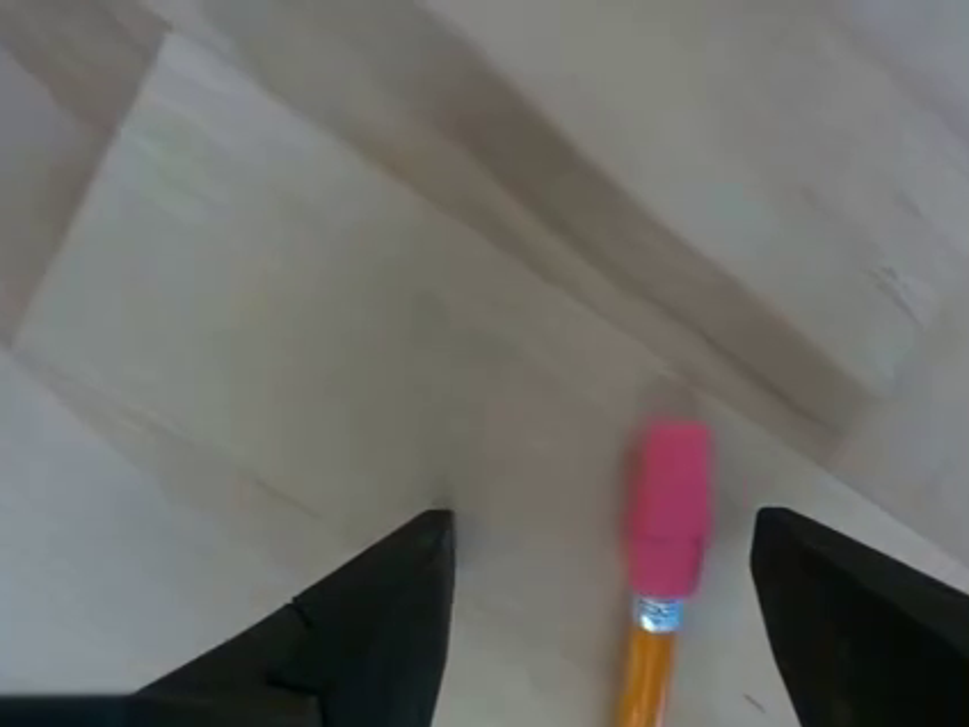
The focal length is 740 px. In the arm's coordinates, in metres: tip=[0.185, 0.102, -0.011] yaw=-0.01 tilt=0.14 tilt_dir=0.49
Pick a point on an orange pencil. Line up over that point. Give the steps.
Orange pencil: pixel (668, 526)
Where the gripper would land: (593, 536)
Gap right in the picture: about 0.010 m
Gap up in the picture: about 0.003 m
Picture right, in the arm's axes = (cos(yaw), sin(yaw)) = (cos(-0.01), sin(-0.01)) = (1.000, -0.010)
Picture up, in the arm's axes = (-sin(yaw), cos(yaw)) = (0.010, 1.000)
Move = gap right * picture right + gap up * picture up = 0.010 * (1.000, -0.010) + 0.003 * (0.010, 1.000) = (0.010, 0.003) m
New position = tip + move = (0.185, 0.102) + (0.010, 0.003) = (0.195, 0.105) m
Distance to move = sqrt(0.010^2 + 0.003^2) = 0.010 m
Lined up to begin with (within 0.02 m)? 0.010 < 0.02, so yes
